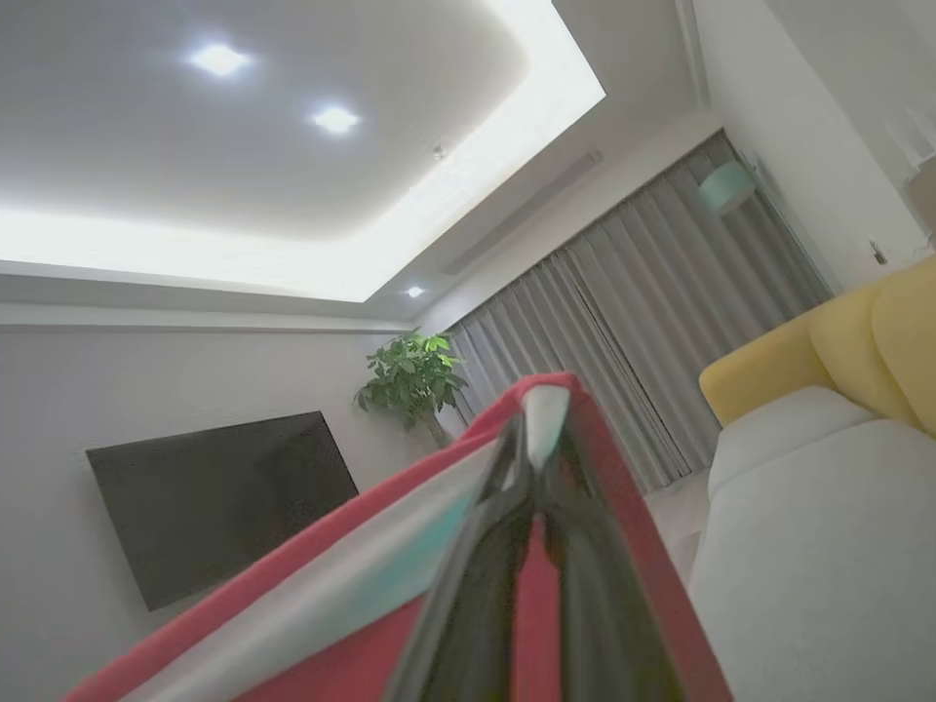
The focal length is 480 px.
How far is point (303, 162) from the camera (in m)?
2.52
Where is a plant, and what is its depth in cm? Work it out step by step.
Position in the image: (414, 383)
Opposite edges: (367, 356), (455, 397)
Apparent size = sqrt((455 - 367)**2 + (397 - 356)**2) = 97 px
Real size ~ 75.2 cm
Distance = focal length * real size / apparent size = 480 * 75.2 / 97 = 372.1 cm
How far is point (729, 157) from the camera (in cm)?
341.2
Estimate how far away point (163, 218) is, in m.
2.41
